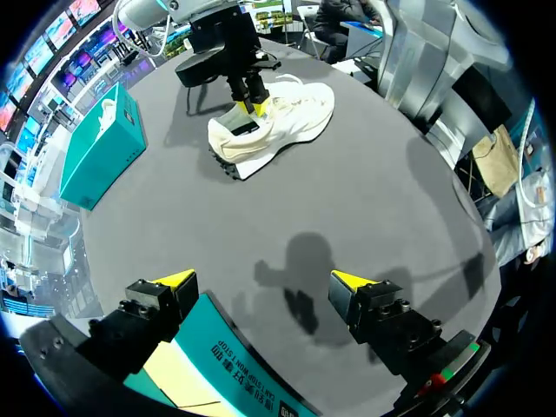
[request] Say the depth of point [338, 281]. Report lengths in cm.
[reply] 9.5 centimeters
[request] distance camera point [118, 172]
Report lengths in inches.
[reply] 14.9 inches
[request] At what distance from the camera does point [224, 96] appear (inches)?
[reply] 16.7 inches
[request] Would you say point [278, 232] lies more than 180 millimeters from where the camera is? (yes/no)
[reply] Yes
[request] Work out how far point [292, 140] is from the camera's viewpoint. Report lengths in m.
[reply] 0.328 meters
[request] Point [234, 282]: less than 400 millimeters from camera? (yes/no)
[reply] Yes
